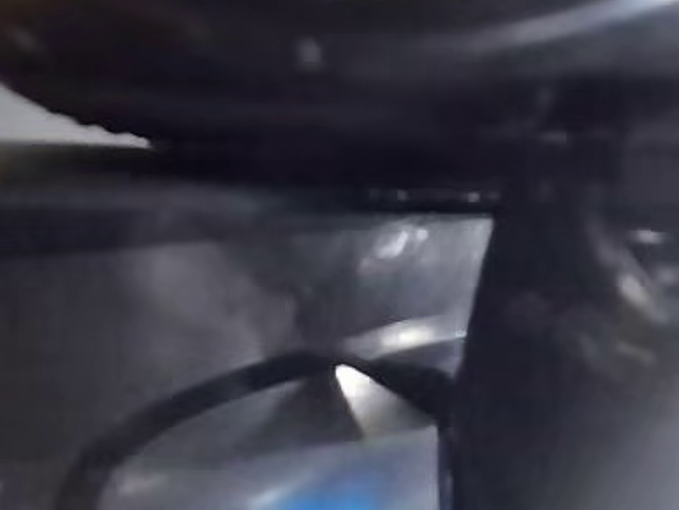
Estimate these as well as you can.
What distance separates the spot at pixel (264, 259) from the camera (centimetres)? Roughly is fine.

7 centimetres.

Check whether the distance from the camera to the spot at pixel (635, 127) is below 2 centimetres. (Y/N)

N.

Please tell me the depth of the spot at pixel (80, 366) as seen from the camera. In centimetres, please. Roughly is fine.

6 centimetres.

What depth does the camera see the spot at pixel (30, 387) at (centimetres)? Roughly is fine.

6 centimetres.

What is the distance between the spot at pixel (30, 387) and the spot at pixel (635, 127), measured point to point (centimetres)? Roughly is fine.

7 centimetres.

